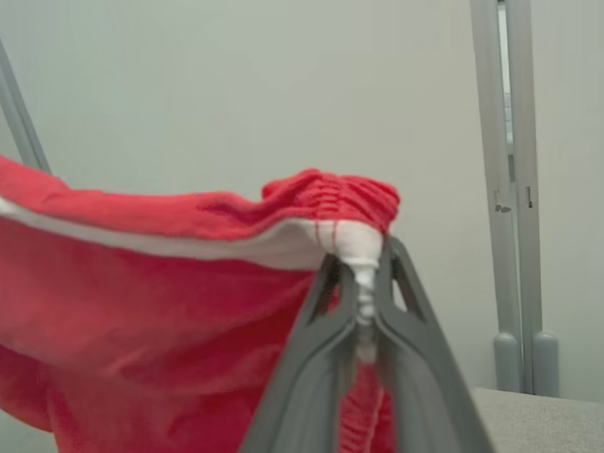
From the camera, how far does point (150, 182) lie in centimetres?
94.7

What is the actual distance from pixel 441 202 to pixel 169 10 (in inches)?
21.57

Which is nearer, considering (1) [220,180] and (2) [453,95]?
(2) [453,95]

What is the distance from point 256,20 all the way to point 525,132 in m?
0.442

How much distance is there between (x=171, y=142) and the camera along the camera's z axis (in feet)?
2.954

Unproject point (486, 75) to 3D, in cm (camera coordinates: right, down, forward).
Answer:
(25.3, -20.8, 62.8)

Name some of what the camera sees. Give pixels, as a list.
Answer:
- shorts (139,302)

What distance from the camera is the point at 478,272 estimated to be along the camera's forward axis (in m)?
0.727

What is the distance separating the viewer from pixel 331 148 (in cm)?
76.7

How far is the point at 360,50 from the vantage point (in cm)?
69.4

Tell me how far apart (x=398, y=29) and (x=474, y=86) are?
0.135 meters

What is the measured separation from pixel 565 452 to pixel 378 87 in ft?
1.705

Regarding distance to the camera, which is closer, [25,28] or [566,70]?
[566,70]

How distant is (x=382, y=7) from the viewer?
66.0cm

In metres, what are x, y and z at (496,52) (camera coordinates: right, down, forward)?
(0.262, -0.233, 0.612)

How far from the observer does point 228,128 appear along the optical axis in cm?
83.7

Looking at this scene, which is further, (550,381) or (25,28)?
(25,28)

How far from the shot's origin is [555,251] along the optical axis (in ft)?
2.188
